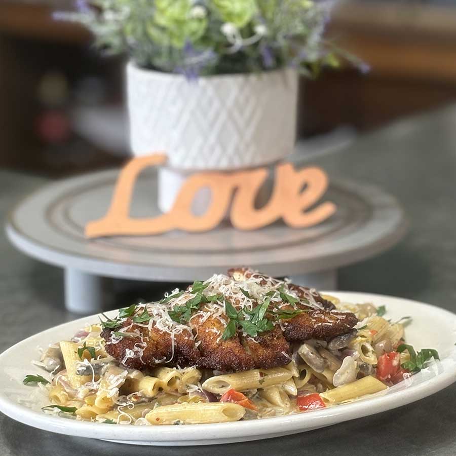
Compared with the wooden cake stand, is the penne pasta at (196,413) farther from the camera?
no
Is it the case that the breaded chicken cutlet lies farther from the camera than the white ceramic planter?
no
Could you figure out which of the pasta dish and pixel (172,261) is farther away? Reply in plain English.
Of the pasta dish and pixel (172,261), the one sitting further away is pixel (172,261).
How far is pixel (48,256) from where the picture was taken (millimeters)? Reply in plain English.
The depth of pixel (48,256) is 1052 mm.
Depth to pixel (245,0), please. In millimeters, please. Reply in plain English.
The camera is separated from pixel (245,0) by 1069 mm.
